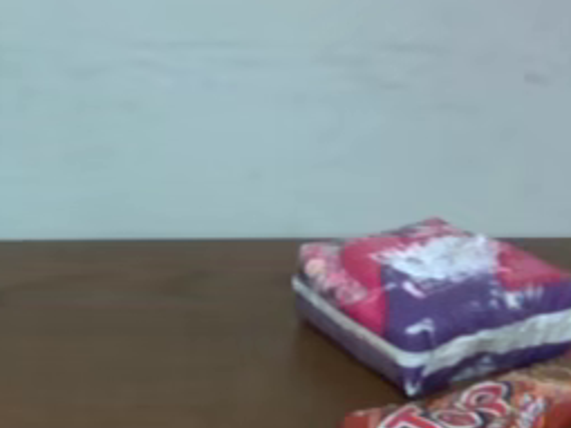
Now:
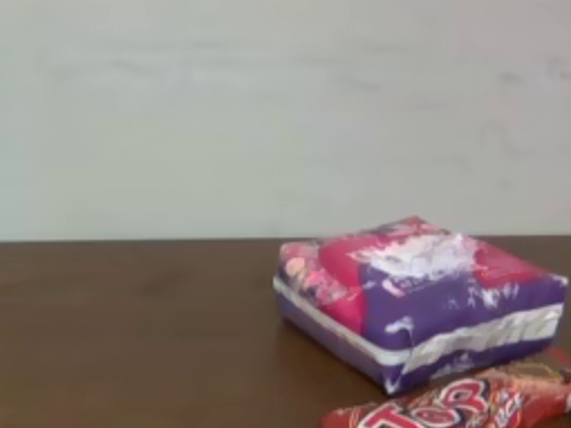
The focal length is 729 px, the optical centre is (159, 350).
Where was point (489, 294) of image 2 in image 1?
[512, 296]
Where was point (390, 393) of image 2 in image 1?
[411, 395]
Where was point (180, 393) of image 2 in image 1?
[199, 393]
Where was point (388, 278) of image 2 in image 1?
[409, 280]
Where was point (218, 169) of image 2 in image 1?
[238, 168]
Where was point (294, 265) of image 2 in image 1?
[314, 266]
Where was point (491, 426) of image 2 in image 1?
out of view
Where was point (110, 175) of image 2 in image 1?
[130, 175]
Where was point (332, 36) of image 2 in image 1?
[354, 36]
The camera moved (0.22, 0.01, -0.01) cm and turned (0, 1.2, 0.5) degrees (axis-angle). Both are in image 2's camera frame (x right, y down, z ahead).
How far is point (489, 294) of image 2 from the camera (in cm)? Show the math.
Match in image 1: (512, 296)
Lens distortion: small
Corrected for the turn = (512, 296) rotated by (0, -1.2, -0.5) degrees = (493, 294)
Disparity in x = 493 − 489 = 4 px, too small to triangulate
Depth by eye ≈ 41.3 cm
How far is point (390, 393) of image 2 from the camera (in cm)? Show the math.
Match in image 1: (411, 395)
Lens distortion: small
Corrected for the turn = (411, 395) rotated by (0, -1.2, -0.5) degrees = (394, 393)
Disparity in x = 394 − 390 = 4 px, too small to triangulate
Depth by eye ≈ 41.1 cm
